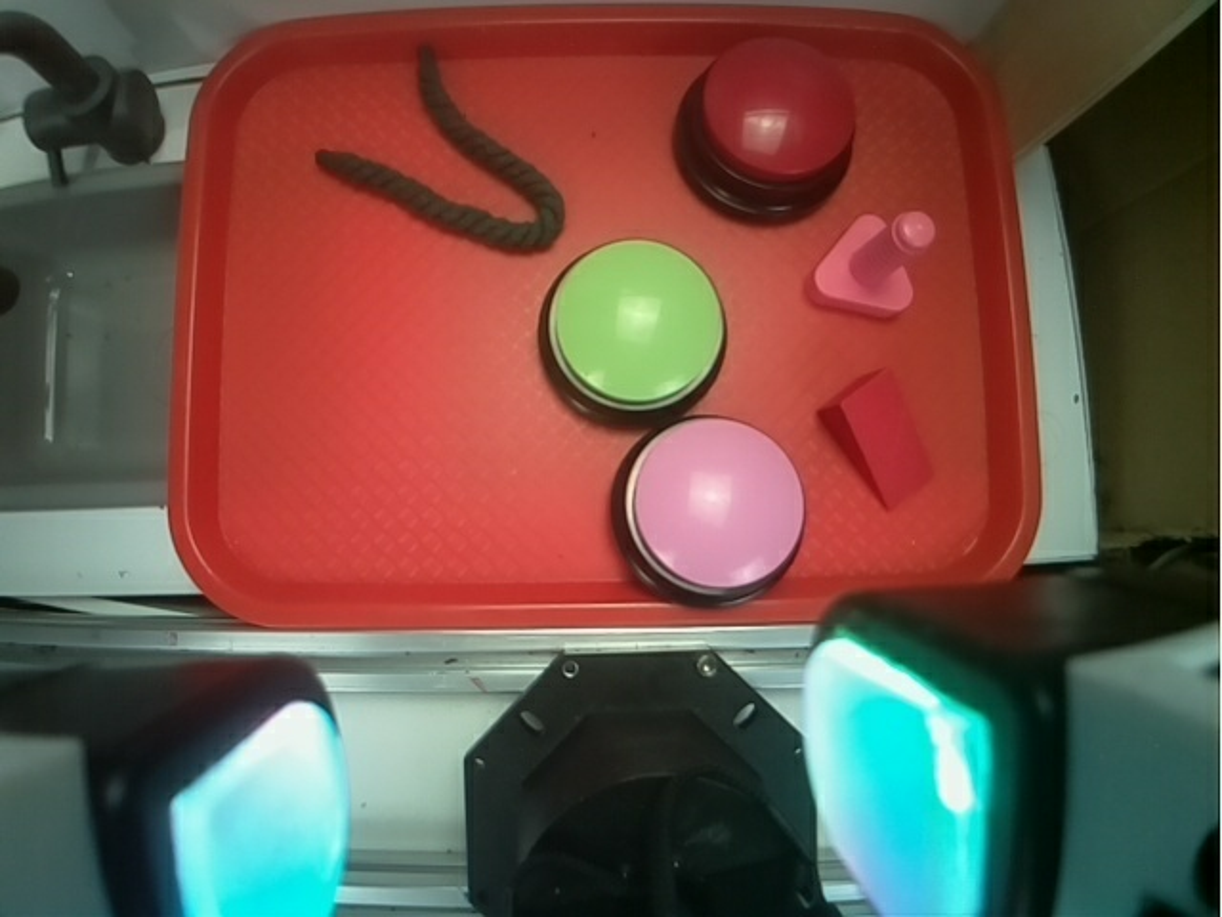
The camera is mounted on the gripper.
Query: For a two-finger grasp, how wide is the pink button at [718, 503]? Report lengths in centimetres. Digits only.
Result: 7.7
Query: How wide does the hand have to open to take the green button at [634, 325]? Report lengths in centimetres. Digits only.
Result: 7.7
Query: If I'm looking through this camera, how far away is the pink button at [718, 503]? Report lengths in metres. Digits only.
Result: 0.264
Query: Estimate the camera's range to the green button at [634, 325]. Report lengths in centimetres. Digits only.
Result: 26.9
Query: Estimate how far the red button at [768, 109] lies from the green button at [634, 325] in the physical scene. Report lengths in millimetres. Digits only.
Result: 120
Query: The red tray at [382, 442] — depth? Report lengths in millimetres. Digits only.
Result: 298
